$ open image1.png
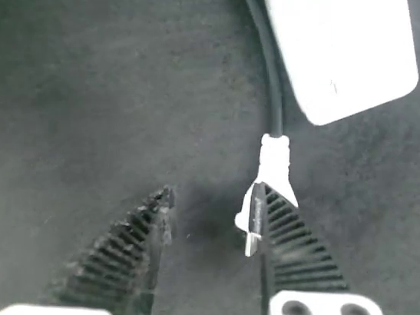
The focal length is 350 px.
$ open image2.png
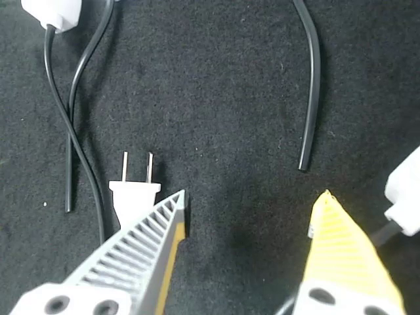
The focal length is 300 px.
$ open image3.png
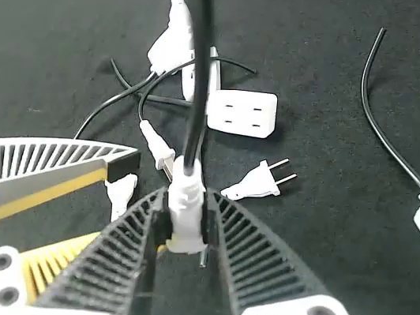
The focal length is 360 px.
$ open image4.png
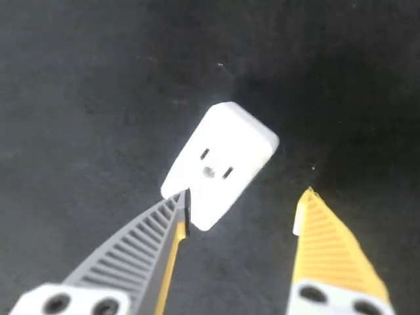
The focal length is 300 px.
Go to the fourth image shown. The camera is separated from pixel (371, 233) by 0.124 meters.
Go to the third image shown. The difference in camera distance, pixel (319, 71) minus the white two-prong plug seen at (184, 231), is 0.164 meters.
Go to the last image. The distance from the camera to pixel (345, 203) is 0.126 meters.
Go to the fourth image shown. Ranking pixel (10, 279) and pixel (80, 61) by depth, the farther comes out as pixel (10, 279).
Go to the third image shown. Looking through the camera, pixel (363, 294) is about 0.211 meters away.
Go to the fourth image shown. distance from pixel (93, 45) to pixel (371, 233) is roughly 0.158 meters
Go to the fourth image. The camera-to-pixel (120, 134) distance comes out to 0.161 meters.
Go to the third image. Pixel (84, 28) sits 0.392 meters from the camera.
